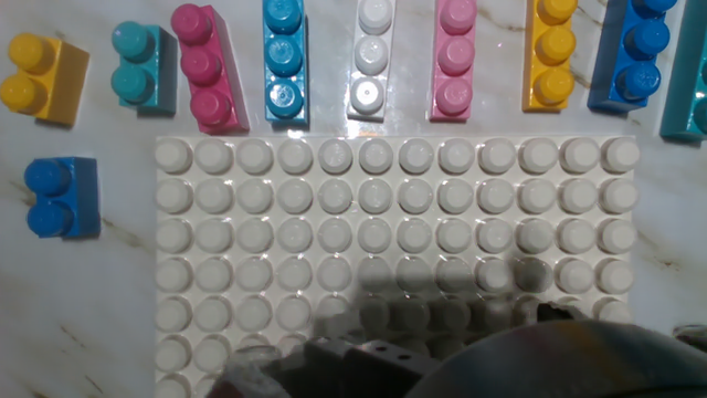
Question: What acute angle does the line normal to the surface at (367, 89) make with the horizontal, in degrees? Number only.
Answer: 84

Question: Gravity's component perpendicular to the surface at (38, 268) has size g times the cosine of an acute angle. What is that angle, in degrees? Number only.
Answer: 0

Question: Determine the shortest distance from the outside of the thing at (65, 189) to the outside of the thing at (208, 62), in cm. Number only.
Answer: 10.0

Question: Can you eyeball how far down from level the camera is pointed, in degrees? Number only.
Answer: 89

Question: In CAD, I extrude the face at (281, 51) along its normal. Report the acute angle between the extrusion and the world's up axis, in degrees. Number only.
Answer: 6

